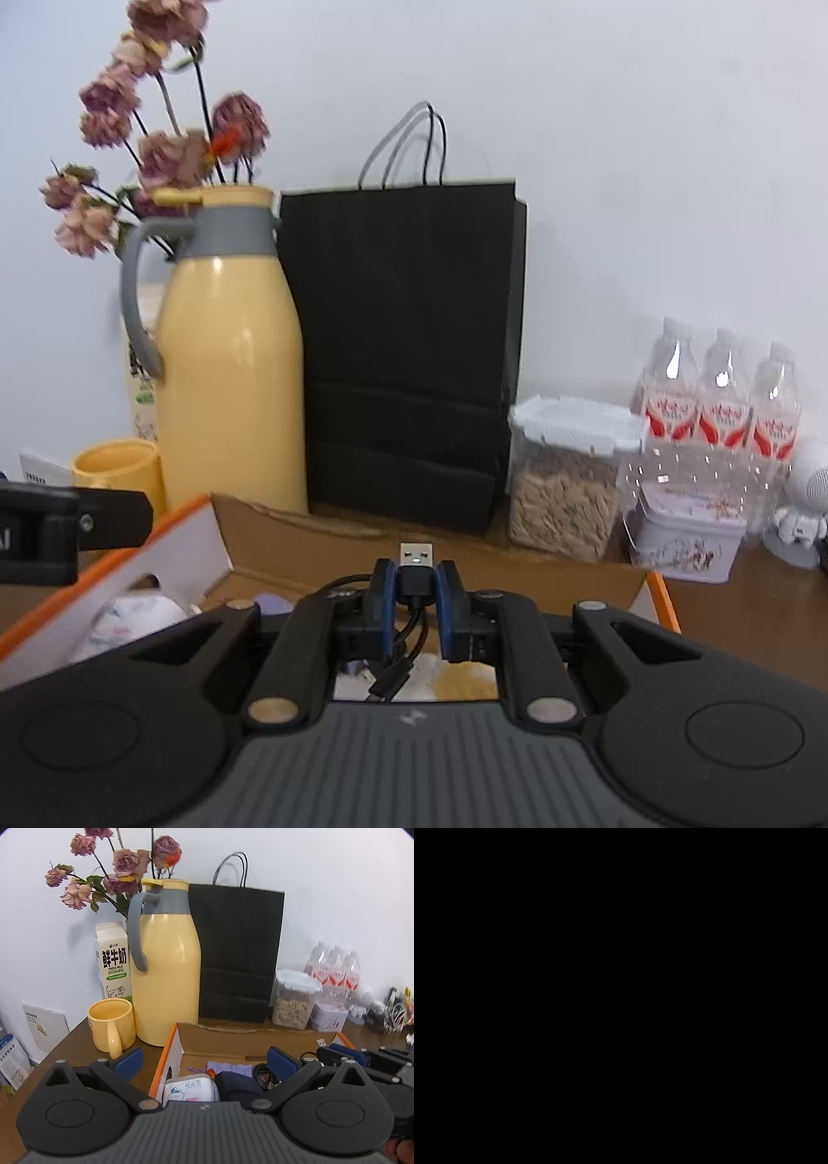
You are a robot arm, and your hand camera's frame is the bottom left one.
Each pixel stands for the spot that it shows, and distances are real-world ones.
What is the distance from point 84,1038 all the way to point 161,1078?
0.871ft

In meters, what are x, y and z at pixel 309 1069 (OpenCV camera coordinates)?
(0.051, 0.034, 0.081)

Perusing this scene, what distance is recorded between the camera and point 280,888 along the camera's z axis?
44.8 cm

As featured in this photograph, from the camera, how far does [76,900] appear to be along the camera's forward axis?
0.298 metres

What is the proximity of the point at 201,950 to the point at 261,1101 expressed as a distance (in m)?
0.420

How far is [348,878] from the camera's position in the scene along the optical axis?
38.5cm

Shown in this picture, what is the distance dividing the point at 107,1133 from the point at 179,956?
1.000ft

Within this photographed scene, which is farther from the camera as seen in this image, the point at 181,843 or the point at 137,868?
the point at 181,843

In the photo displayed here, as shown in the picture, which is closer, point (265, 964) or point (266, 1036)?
point (266, 1036)

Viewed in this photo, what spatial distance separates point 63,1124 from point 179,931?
316 millimetres

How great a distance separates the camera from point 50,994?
0.692 m

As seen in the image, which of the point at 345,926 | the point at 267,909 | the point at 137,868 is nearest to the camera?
the point at 137,868

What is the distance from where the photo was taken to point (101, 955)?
38.4 cm

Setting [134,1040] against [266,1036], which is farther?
[134,1040]

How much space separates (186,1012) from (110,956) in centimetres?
22.1

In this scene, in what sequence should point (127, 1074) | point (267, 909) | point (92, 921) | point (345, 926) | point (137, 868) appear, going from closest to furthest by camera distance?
point (127, 1074)
point (137, 868)
point (267, 909)
point (345, 926)
point (92, 921)

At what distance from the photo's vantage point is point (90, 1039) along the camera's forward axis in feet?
1.215

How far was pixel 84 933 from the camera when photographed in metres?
0.561

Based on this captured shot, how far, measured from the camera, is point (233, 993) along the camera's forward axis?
47.3 cm

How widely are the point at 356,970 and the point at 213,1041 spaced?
50.5cm

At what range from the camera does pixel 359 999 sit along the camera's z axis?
48.9 centimetres

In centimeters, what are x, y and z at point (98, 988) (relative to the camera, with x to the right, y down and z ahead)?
(-39.7, -4.8, 64.2)

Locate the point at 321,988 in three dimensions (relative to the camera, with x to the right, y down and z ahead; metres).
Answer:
(0.281, -0.030, 0.411)
